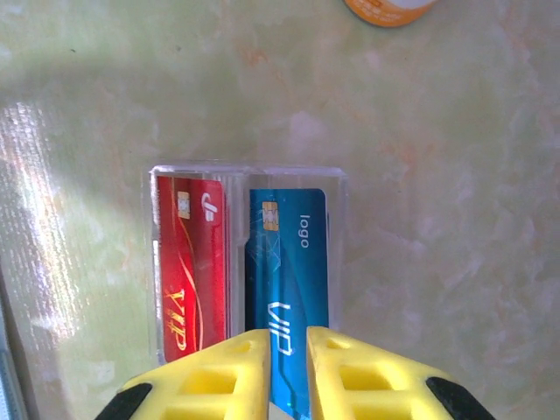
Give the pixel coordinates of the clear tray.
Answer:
(249,168)

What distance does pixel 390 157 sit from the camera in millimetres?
173

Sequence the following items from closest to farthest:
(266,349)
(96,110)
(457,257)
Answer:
1. (266,349)
2. (96,110)
3. (457,257)

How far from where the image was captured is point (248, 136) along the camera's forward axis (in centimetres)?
16.6

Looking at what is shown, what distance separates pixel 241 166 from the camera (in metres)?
0.17

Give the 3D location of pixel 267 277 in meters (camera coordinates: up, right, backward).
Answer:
(-0.025, -0.006, -0.126)

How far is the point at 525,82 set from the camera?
17.2 centimetres

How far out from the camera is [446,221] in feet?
0.59

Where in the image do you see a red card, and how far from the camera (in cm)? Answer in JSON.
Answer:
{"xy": [188, 262], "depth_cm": 14.1}

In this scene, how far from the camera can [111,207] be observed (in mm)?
166

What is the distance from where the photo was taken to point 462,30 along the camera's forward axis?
0.544ft

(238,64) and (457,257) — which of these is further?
(457,257)

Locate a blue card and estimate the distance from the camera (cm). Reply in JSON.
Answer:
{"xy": [284, 262], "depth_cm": 12.2}

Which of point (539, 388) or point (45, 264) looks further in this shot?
point (539, 388)

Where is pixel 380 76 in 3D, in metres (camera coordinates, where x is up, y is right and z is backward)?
(0.066, 0.048, -0.166)

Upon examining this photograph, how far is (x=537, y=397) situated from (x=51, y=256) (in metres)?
0.28

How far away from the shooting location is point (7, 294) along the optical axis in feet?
0.56

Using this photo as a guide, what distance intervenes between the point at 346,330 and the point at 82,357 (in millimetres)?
140

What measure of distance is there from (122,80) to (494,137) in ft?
0.61
